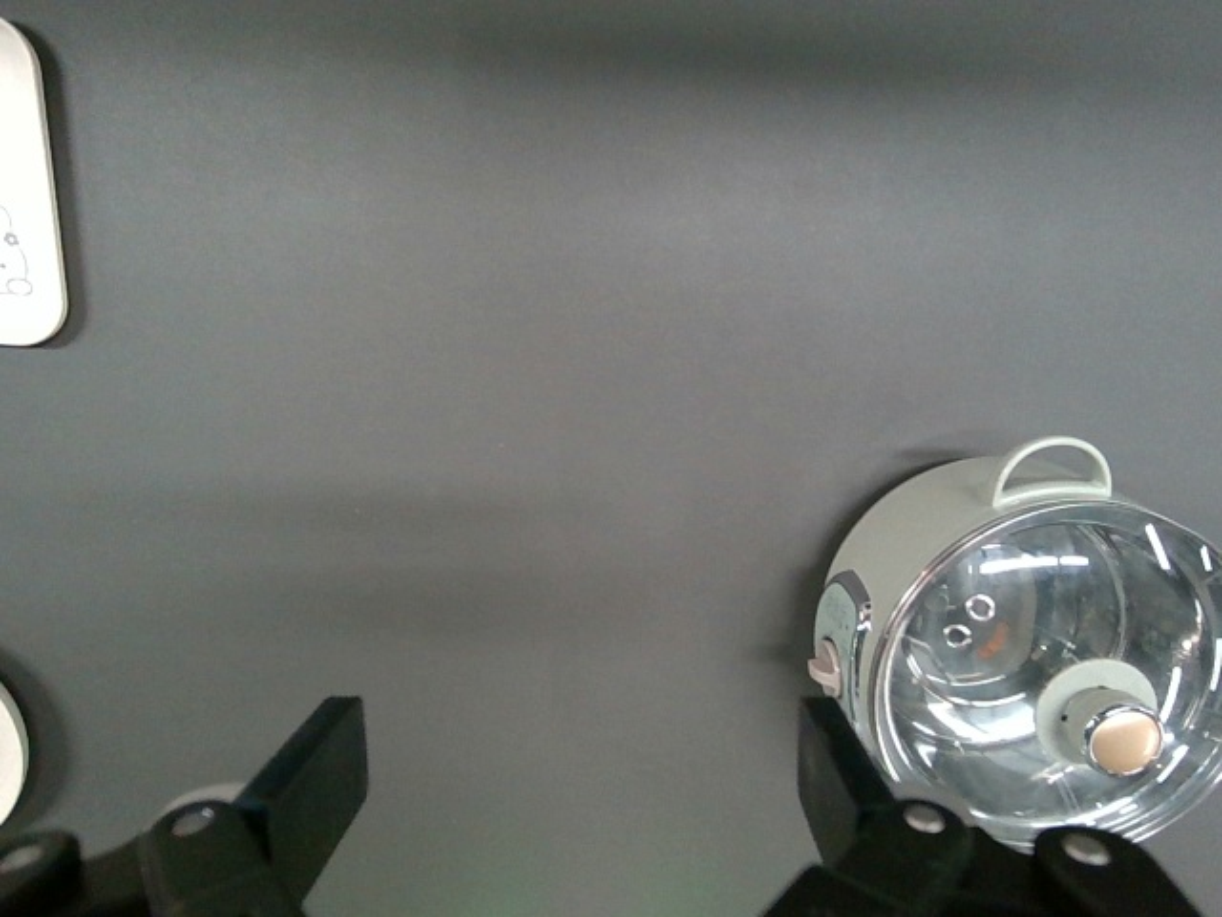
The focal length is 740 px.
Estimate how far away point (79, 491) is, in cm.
56.4
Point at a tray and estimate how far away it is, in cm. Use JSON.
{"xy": [29, 191], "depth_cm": 51.6}
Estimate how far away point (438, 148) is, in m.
0.514
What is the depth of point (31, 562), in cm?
57.6
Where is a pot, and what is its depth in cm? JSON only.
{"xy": [1022, 652], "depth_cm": 48.3}
